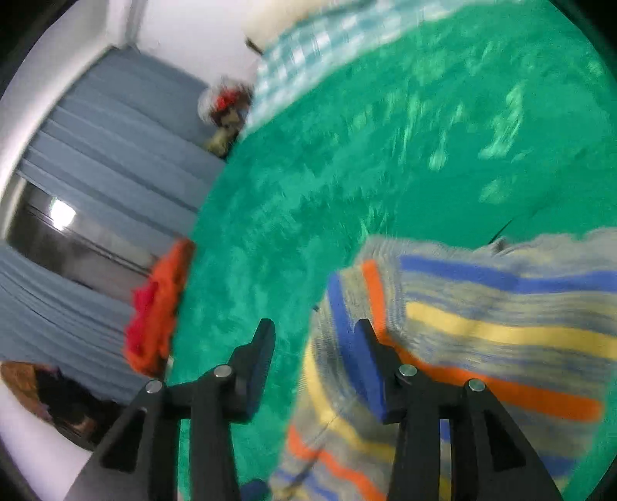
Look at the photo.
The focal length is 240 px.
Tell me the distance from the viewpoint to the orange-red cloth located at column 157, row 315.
0.643 m
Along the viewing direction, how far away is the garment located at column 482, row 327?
0.095 m
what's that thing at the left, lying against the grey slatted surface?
It's a bunched-up orange-red cloth.
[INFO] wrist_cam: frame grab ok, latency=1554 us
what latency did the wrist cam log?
The wrist cam logged a latency of 1554 us.
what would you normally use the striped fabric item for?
wearing, or as a covering
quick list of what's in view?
striped cloth, shiny green fabric, checked fabric, orange-red cloth, grey slatted surface, black gripper fingers
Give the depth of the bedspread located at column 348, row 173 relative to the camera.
0.266 m
